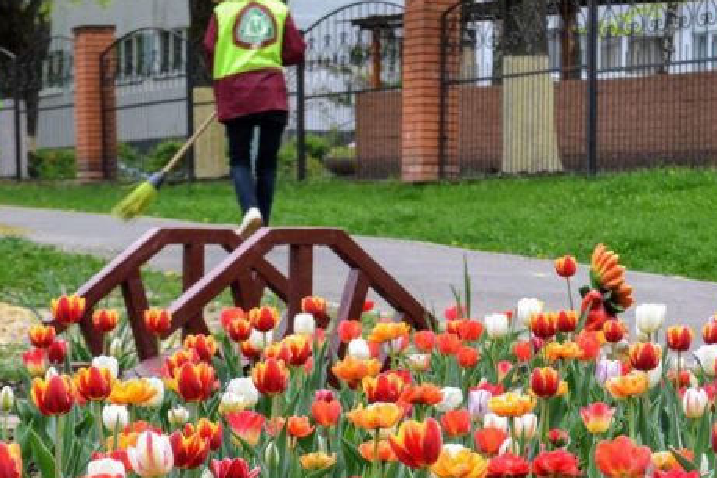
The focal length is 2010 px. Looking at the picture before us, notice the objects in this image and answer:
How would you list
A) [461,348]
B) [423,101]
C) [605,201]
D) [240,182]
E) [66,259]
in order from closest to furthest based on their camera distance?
[461,348] < [240,182] < [66,259] < [605,201] < [423,101]

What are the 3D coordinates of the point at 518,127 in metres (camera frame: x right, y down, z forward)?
(1.88, -1.30, 23.54)

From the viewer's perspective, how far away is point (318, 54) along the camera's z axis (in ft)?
94.7

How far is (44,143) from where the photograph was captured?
4605 cm

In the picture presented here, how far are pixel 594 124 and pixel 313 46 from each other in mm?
8966

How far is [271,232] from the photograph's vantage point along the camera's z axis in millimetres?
6921

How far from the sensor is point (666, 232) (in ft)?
48.0

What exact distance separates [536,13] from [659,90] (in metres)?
1.70

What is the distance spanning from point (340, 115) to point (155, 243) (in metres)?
29.5

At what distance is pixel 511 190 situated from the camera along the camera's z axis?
68.7 feet

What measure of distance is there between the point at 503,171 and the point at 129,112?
19.6m

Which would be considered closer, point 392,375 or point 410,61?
point 392,375

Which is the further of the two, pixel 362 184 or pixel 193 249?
pixel 362 184

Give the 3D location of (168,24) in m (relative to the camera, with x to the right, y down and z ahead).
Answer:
(-4.50, -5.06, 48.02)

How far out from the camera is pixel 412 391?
148 inches

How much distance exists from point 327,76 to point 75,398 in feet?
82.0

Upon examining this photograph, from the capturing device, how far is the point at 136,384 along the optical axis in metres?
3.48

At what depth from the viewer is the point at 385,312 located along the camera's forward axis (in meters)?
9.64

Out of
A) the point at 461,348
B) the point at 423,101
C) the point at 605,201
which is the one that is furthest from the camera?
the point at 423,101

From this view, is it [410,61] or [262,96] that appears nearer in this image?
[262,96]

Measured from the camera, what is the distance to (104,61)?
31.2 metres

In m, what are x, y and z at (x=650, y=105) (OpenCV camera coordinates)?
(3.37, -1.53, 23.18)

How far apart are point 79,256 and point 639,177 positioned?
784cm
